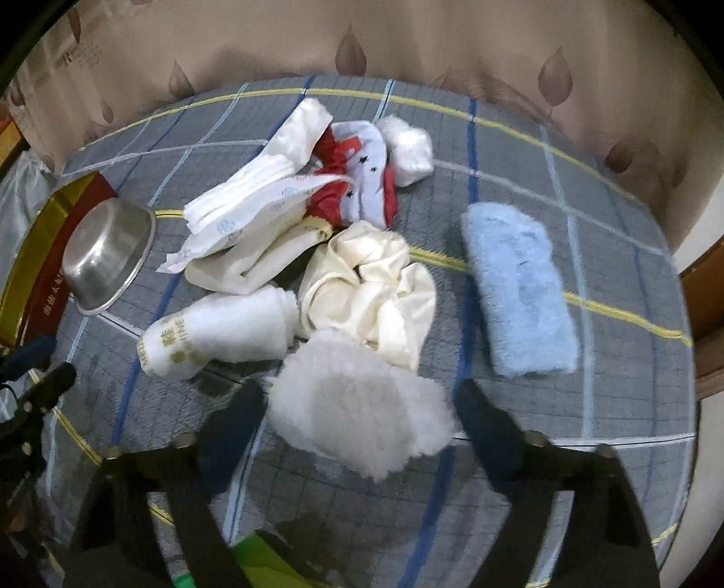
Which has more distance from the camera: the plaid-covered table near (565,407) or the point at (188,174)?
the point at (188,174)
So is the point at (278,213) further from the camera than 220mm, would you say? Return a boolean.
false
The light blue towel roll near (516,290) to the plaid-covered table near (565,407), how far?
94mm
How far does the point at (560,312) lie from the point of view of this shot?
135mm
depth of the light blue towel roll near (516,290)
141mm
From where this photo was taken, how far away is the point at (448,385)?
154mm
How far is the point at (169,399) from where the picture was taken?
146mm
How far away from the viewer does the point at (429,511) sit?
123mm
